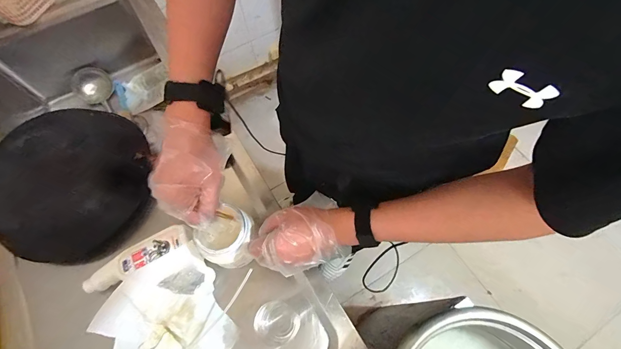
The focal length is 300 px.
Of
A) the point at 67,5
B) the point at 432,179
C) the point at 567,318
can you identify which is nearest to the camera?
the point at 432,179

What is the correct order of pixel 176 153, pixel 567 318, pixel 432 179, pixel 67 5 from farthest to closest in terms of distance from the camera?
1. pixel 567 318
2. pixel 67 5
3. pixel 432 179
4. pixel 176 153

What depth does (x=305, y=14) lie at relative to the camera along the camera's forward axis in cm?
35.8

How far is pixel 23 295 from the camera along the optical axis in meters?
0.56

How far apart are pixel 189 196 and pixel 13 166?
16.66 inches

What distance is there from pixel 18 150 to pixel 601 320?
1.76 meters

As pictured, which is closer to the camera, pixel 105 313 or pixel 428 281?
pixel 105 313

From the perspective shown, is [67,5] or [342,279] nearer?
[67,5]

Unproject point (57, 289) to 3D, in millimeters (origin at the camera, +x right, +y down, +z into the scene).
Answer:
(-486, 221, 586)

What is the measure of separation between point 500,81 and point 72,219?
0.69m

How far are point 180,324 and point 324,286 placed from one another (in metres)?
0.25

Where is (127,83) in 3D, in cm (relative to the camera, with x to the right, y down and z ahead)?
(-60.4, -29.9, 100.8)

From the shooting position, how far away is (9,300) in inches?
21.69

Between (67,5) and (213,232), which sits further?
(67,5)

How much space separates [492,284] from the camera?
126.2cm

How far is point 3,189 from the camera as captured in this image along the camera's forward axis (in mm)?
523

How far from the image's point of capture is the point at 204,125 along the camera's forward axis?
373 mm

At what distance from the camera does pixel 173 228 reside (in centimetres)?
56.0

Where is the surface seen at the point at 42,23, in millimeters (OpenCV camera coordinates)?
(-753, -423, 855)

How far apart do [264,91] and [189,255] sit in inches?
51.12

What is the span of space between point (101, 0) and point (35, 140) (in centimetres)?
55.7

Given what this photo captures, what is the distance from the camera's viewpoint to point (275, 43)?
1530mm

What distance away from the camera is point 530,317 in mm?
1168
